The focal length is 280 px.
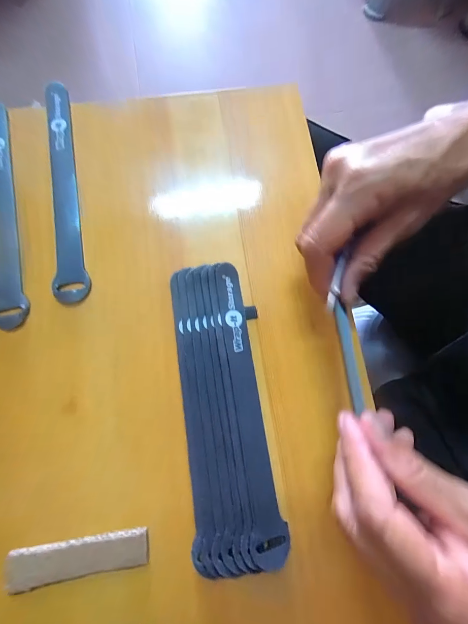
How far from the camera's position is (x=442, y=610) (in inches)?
4.22

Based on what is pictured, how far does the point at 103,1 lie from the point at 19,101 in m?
0.59

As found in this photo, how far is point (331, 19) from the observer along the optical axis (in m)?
0.93

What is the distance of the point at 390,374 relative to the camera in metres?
0.41

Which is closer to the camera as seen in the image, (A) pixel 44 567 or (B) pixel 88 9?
(A) pixel 44 567

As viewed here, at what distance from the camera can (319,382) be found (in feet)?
0.68

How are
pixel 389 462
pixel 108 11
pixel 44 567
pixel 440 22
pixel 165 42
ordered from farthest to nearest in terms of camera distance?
pixel 165 42
pixel 108 11
pixel 440 22
pixel 44 567
pixel 389 462

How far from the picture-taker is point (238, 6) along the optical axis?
3.032 feet

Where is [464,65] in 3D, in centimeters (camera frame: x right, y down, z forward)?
(82.4, -88.2, 101.8)

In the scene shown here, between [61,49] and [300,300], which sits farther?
[61,49]

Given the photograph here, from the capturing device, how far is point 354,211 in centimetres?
15.5

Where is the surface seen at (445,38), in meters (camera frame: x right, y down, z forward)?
(0.712, -0.923, 0.958)

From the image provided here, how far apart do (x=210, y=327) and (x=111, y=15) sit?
1.44m

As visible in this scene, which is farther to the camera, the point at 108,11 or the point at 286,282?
the point at 108,11

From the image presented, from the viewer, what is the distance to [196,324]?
20.8 centimetres

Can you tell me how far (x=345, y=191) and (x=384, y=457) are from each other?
138 millimetres

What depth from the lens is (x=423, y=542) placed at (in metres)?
0.12

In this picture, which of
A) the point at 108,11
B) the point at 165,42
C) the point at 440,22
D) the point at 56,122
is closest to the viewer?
the point at 56,122

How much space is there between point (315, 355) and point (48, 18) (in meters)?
1.54

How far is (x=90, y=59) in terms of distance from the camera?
119.7cm

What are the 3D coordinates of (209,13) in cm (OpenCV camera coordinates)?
(-8.2, -100.9, 96.3)

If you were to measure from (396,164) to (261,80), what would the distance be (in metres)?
1.29
